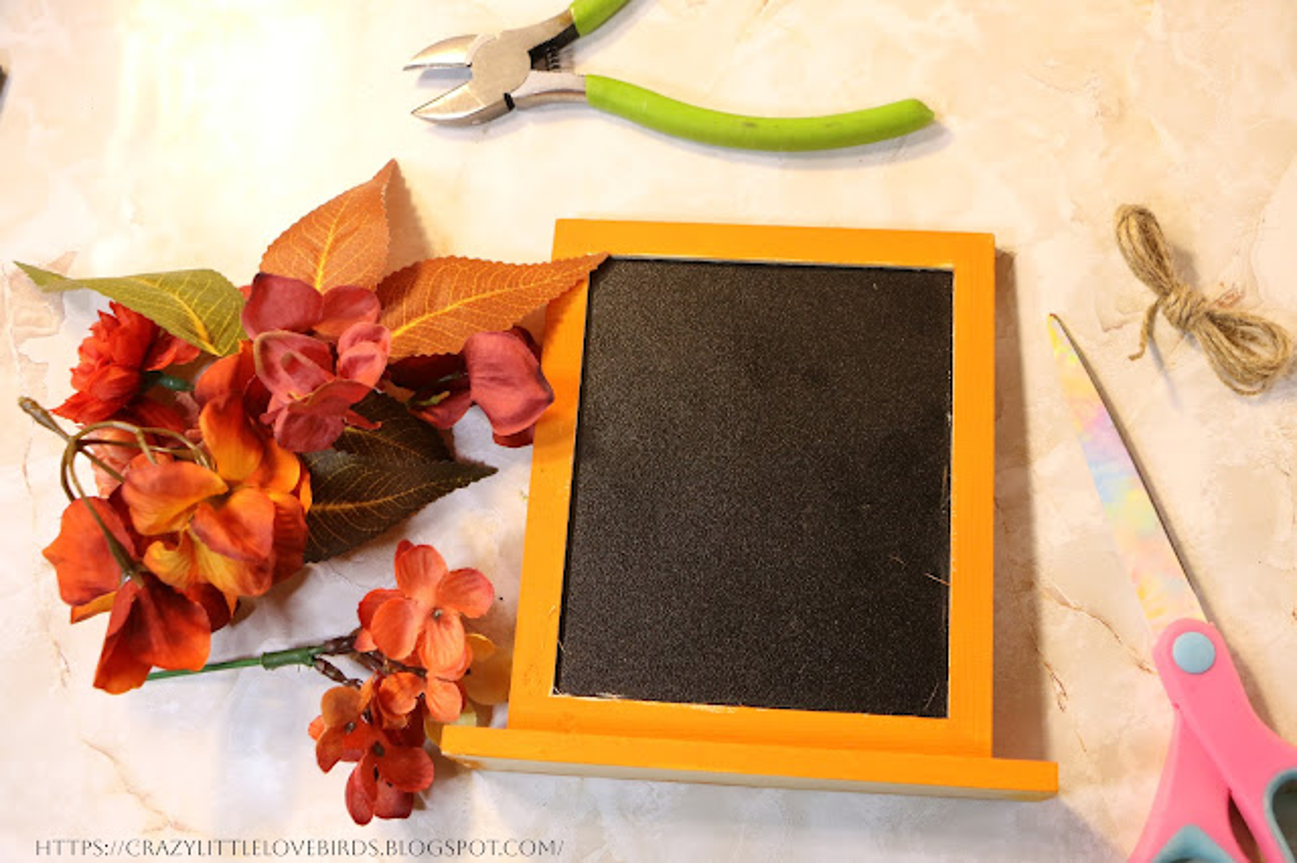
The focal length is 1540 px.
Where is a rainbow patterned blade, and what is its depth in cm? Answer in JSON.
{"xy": [1123, 495], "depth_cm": 46.0}
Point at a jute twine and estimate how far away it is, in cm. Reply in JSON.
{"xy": [1198, 315], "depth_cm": 46.7}
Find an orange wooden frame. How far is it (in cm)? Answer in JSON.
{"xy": [765, 726], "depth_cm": 44.7}
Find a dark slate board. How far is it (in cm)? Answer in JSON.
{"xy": [763, 487], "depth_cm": 46.3}
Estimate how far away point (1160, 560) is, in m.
0.45
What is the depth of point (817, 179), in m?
0.49
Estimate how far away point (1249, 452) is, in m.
0.47
